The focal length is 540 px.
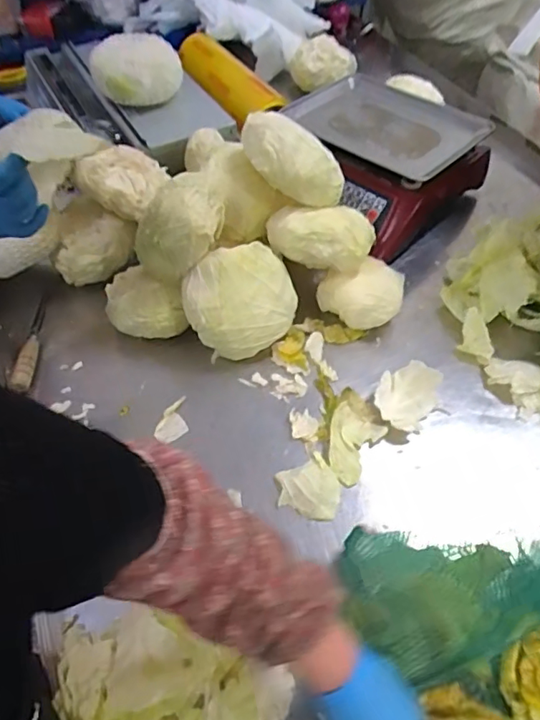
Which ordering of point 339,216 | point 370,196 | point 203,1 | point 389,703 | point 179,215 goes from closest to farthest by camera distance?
point 389,703 < point 179,215 < point 339,216 < point 370,196 < point 203,1

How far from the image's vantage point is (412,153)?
0.95m

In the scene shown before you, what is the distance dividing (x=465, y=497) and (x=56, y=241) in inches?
28.60

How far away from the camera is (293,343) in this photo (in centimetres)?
80.8

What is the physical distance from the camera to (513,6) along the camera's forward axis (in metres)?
1.97

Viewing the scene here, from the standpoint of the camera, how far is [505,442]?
2.374ft

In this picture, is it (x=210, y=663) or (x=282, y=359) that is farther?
(x=282, y=359)

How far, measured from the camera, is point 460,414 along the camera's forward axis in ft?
2.46

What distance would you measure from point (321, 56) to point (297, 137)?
0.75 metres

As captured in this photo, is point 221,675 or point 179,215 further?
point 179,215

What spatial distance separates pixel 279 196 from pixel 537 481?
0.55 meters

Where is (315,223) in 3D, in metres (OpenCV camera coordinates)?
(0.065, -0.196, 0.773)

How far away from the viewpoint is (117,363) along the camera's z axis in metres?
0.82

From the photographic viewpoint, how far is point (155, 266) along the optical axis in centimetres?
77.1

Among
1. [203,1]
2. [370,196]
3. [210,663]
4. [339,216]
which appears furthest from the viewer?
[203,1]

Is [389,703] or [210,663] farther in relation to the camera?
[210,663]

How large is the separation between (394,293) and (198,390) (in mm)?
325

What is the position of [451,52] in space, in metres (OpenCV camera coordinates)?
(0.693, -1.173, 2.049)

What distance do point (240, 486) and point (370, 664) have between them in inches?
10.17

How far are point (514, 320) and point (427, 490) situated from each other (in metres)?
0.32

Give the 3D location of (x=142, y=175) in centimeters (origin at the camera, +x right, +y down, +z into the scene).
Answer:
(-19.4, -28.0, 81.6)

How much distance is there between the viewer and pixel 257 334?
2.482 ft

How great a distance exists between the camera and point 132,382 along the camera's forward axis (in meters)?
0.79
